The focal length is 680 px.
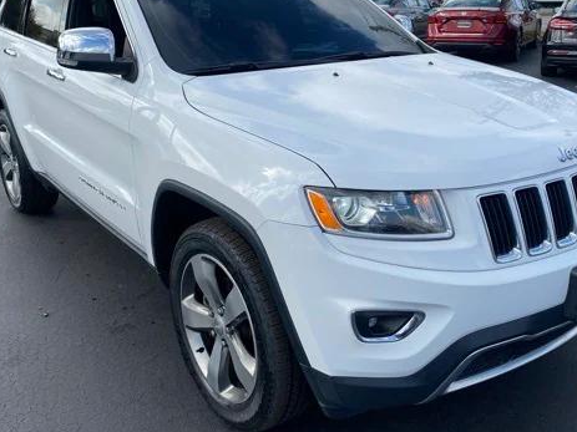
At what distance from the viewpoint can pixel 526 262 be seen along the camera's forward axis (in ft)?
7.35

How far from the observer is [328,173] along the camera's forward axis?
2148 mm

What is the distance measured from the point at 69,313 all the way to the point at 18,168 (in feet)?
5.61

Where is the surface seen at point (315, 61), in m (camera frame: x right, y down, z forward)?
(0.14, -0.77, 3.31)

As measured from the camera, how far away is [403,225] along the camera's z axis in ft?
7.03

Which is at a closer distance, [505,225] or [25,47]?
[505,225]

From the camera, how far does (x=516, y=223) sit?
7.32ft

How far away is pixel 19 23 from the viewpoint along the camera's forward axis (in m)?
4.77

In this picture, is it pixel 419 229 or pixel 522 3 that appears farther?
pixel 522 3

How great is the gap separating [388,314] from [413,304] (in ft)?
0.29

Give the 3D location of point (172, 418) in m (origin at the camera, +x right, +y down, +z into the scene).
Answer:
(-0.49, 0.85, 2.88)

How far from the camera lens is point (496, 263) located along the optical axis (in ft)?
7.15

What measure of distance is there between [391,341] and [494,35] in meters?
12.0

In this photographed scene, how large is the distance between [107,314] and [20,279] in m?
0.79

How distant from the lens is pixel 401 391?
2.18 meters

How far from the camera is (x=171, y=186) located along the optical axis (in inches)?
108

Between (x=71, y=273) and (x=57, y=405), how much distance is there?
1.43 metres

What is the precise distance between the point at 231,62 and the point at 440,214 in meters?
1.42

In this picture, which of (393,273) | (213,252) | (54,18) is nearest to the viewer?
(393,273)

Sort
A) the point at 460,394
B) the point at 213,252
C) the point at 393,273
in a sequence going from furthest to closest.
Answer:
the point at 460,394 > the point at 213,252 > the point at 393,273

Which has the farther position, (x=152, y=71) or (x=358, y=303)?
(x=152, y=71)

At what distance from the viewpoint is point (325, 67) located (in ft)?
10.5

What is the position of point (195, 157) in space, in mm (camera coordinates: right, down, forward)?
(-360, -226, 2591)
